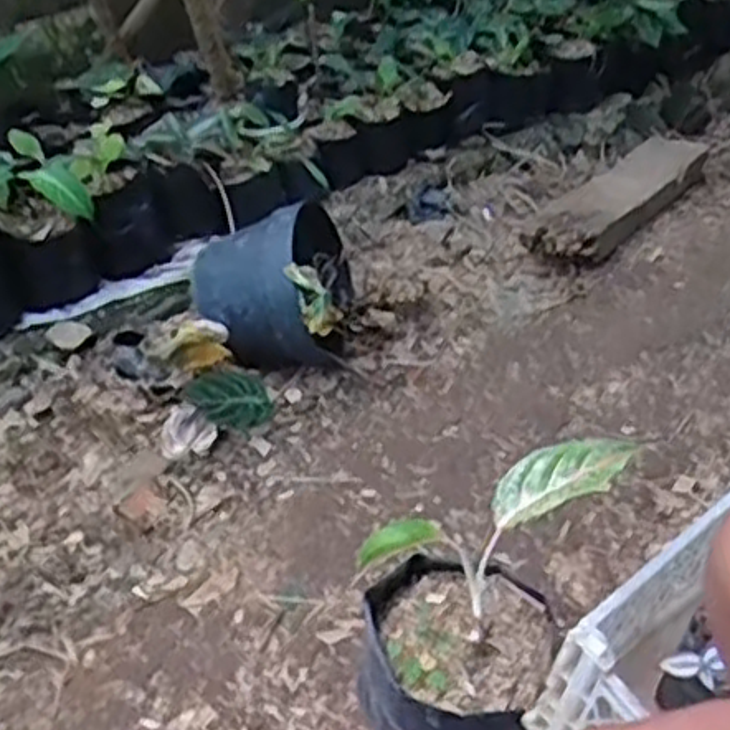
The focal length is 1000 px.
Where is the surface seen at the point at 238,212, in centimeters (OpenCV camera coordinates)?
(-19.8, -23.9, 156.4)

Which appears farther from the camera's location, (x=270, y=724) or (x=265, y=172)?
(x=265, y=172)

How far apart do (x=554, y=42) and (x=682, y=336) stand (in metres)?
0.873

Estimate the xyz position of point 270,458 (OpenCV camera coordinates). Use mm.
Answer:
(-114, 112, 1203)

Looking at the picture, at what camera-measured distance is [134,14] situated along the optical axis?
1.902 meters

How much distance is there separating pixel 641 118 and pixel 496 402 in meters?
1.101

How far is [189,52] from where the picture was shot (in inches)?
76.23

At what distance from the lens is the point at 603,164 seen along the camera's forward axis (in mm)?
1954

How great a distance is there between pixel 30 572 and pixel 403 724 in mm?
506

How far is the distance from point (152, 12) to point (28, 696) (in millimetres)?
1374

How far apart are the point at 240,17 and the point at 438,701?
1.536m

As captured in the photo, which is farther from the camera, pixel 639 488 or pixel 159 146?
pixel 159 146

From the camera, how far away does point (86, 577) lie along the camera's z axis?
1.070 m

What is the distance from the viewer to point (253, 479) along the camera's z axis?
1176 mm

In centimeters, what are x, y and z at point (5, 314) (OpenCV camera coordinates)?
(-49.9, -7.0, 139.9)

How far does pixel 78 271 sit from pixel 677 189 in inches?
40.48

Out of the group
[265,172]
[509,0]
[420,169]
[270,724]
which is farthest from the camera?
[509,0]

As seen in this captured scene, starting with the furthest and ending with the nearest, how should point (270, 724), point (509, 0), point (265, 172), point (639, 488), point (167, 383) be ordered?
point (509, 0)
point (265, 172)
point (167, 383)
point (639, 488)
point (270, 724)

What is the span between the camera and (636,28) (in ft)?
6.698

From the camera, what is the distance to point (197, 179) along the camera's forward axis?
5.035 feet

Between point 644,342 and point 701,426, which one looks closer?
point 701,426

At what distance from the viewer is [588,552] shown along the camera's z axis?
3.301ft

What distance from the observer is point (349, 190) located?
66.12 inches
